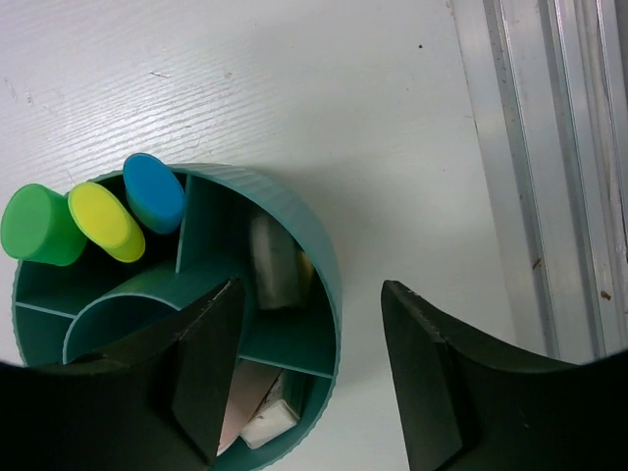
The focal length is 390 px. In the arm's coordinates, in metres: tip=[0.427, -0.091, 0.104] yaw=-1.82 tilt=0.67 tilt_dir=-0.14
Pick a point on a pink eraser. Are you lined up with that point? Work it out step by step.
Pink eraser: at (250, 393)
Going straight down, the gripper lands at: (325, 237)
Error right in the picture ≈ -0.031 m
Error up in the picture ≈ -0.061 m
Picture right, in the arm's axes = (cos(yaw), sin(yaw)) = (cos(-1.82), sin(-1.82)) = (-0.247, -0.969)
Picture up, in the arm's axes = (-sin(yaw), cos(yaw)) = (0.969, -0.247)
Move = error right × picture right + error up × picture up = -0.031 × (-0.247, -0.969) + (-0.061) × (0.969, -0.247) = (-0.051, 0.045) m
Target = tip + move = (0.427, -0.091) + (-0.051, 0.045) = (0.376, -0.046) m
Distance to move = √((-0.051)² + 0.045²) = 0.068 m
Lined up (within 0.02 m)? 0.068 ≥ 0.02, so no
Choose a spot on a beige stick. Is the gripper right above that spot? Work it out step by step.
Beige stick: at (276, 266)
Going straight down, the gripper lands at: (325, 237)
Error right in the picture ≈ -0.022 m
Error up in the picture ≈ -0.004 m
Picture right, in the arm's axes = (cos(yaw), sin(yaw)) = (cos(-1.82), sin(-1.82)) = (-0.247, -0.969)
Picture up, in the arm's axes = (-sin(yaw), cos(yaw)) = (0.969, -0.247)
Move = error right × picture right + error up × picture up = -0.022 × (-0.247, -0.969) + (-0.004) × (0.969, -0.247) = (0.002, 0.022) m
Target = tip + move = (0.427, -0.091) + (0.002, 0.022) = (0.429, -0.069) m
Distance to move = √(0.002² + 0.022²) = 0.022 m
Lined up (within 0.02 m)? 0.022 ≥ 0.02, so no
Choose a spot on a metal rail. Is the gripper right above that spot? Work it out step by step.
Metal rail: at (549, 167)
Going straight down, the gripper lands at: (325, 237)
Error right in the picture ≈ 0.142 m
Error up in the picture ≈ 0.043 m
Picture right, in the arm's axes = (cos(yaw), sin(yaw)) = (cos(-1.82), sin(-1.82)) = (-0.247, -0.969)
Picture up, in the arm's axes = (-sin(yaw), cos(yaw)) = (0.969, -0.247)
Move = error right × picture right + error up × picture up = 0.142 × (-0.247, -0.969) + 0.043 × (0.969, -0.247) = (0.007, -0.148) m
Target = tip + move = (0.427, -0.091) + (0.007, -0.148) = (0.434, -0.239) m
Distance to move = √(0.007² + (-0.148)²) = 0.148 m
Lined up (within 0.02 m)? 0.148 ≥ 0.02, so no
